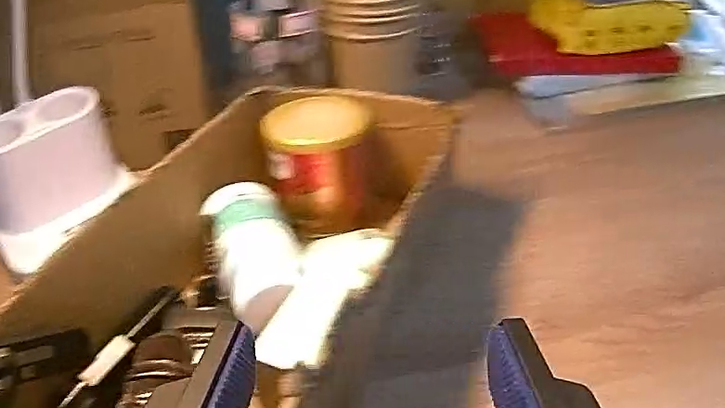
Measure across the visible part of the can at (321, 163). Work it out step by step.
True span ≈ 5.6 cm
Edge pixels: (270, 176), (372, 152)
Apparent span = √((372 - 270)² + (176 - 152)²) = 105 px
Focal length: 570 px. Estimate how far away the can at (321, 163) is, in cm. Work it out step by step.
Distance = focal length × true span / apparent span = 570 × 5.6 / 105 = 30.4 cm
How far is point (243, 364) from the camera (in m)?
0.108
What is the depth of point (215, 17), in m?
0.461
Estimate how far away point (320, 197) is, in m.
0.308
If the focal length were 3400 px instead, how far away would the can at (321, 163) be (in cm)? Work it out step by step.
Distance = focal length × true span / apparent span = 3400 × 5.6 / 105 = 181.3 cm
